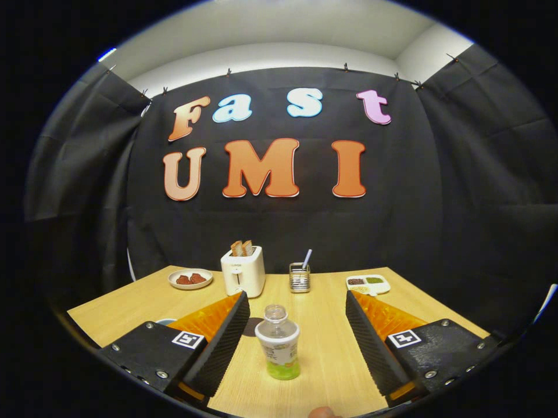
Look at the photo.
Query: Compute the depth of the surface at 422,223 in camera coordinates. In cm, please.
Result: About 71.9 cm from the camera.
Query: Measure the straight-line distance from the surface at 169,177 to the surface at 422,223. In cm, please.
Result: ~136.2 cm
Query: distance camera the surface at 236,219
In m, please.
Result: The camera is 0.858 m from the surface at 236,219.
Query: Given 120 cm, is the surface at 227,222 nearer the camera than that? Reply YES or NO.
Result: YES.
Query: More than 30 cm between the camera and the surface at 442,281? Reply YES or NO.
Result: YES.
